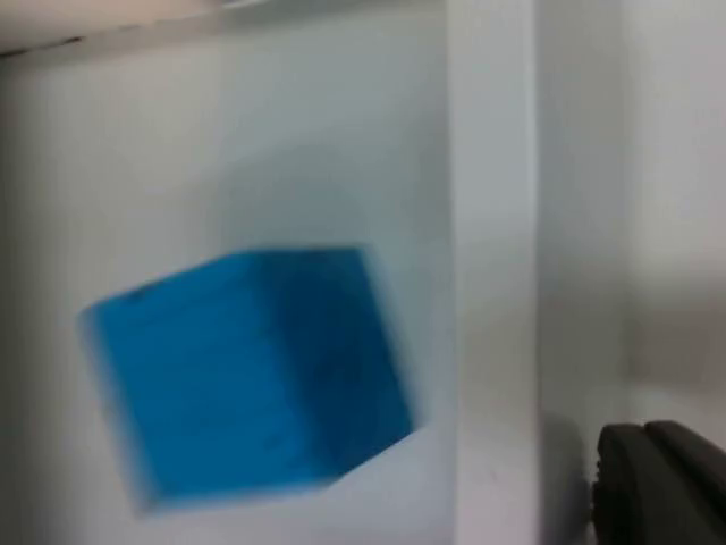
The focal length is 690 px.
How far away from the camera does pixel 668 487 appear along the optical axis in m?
0.094

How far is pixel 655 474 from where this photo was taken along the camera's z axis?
0.098 meters

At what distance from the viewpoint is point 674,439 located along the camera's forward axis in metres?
0.109

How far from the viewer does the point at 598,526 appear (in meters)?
0.118

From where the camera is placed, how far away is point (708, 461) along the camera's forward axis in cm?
10.1
